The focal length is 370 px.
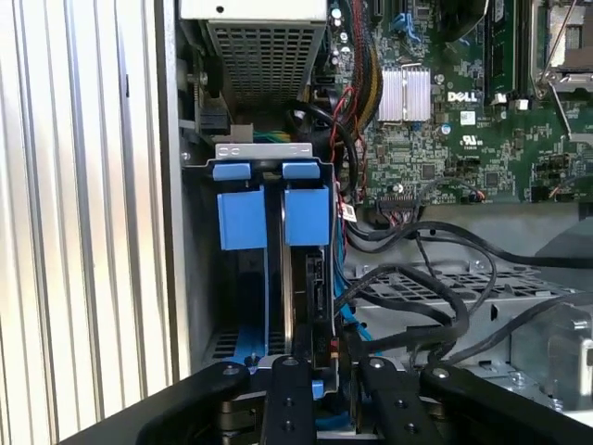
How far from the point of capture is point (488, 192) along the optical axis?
1.061 feet

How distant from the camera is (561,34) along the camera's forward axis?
31.6cm

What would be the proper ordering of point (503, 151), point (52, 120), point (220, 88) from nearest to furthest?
1. point (220, 88)
2. point (52, 120)
3. point (503, 151)

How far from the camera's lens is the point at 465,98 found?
0.314 m

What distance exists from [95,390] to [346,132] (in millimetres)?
295

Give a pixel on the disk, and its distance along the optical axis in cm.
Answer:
(310,297), 17.8 cm

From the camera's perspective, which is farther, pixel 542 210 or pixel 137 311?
pixel 542 210

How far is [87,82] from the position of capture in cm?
29.9

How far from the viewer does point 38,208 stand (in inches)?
11.74

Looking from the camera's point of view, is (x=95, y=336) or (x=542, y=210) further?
(x=542, y=210)

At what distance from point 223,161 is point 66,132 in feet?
0.683

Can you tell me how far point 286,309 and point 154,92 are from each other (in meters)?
0.228

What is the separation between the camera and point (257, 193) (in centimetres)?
16.9

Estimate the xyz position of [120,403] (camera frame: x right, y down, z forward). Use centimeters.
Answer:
(-15.1, 15.2, 31.3)

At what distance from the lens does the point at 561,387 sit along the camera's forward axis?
7.76 inches

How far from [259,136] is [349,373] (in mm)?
162

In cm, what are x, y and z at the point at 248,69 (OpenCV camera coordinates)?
(-2.7, -9.1, 21.0)

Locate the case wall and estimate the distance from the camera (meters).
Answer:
[180,233], 0.156 meters

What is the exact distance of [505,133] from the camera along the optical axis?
1.049 ft

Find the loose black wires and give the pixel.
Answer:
[442,291]

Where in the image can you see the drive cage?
(264, 151)
